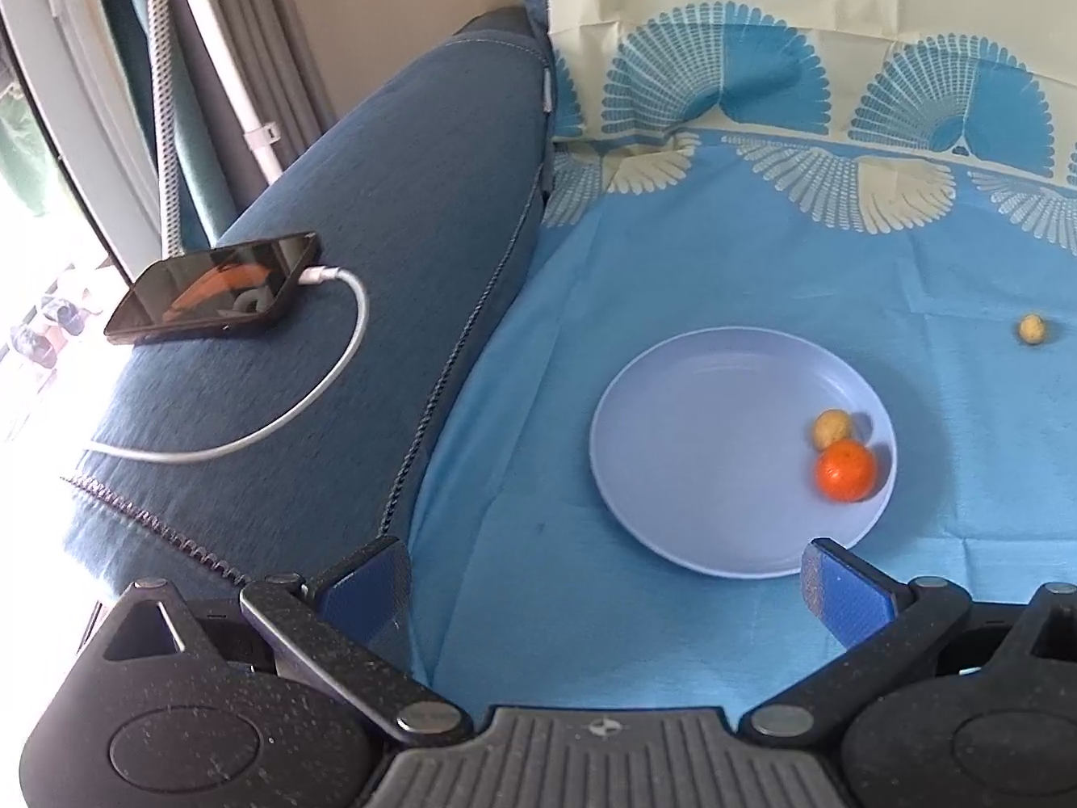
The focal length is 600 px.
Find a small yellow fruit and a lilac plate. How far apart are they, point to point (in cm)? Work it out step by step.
Small yellow fruit: pixel (831, 427), depth ≈ 36.2 cm
Lilac plate: pixel (692, 423), depth ≈ 39.5 cm
Gap in the image plane ≈ 8.6 cm
Depth gap = 39.5 − 36.2 = 3.3 cm
Total distance = √(gap in the image plane² + depth gap²) = √(8.6² + 3.3²) = 9.2 cm
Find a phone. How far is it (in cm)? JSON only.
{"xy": [215, 285], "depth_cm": 29.1}
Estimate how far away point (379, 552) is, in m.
0.12
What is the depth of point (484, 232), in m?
0.46
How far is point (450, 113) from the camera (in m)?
0.48
